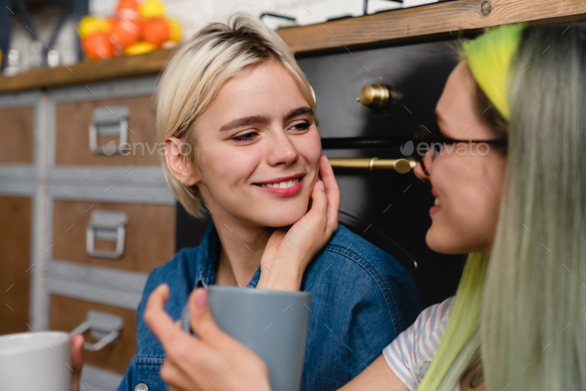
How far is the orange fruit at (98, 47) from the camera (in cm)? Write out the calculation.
Edge pixels: (81, 46), (113, 46)
Actual span ≈ 9.8 cm
Apparent span = 113 − 81 = 32 px
Focal length ≈ 490 px
Depth = focal length × actual span ÷ apparent span = 490 × 9.8 ÷ 32 = 150.1 cm
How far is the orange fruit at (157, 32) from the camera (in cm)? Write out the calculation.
Edge pixels: (158, 17), (159, 47)
Actual span ≈ 8.9 cm
Apparent span = √((159 − 158)² + (47 − 17)²) = 30 px
Depth = focal length × actual span ÷ apparent span = 490 × 8.9 ÷ 30 = 145.4 cm
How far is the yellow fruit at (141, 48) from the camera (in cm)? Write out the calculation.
Edge pixels: (124, 53), (157, 46)
Actual span ≈ 10.2 cm
Apparent span = √((157 − 124)² + (53 − 46)²) = 34 px
Depth = focal length × actual span ÷ apparent span = 490 × 10.2 ÷ 34 = 147.0 cm
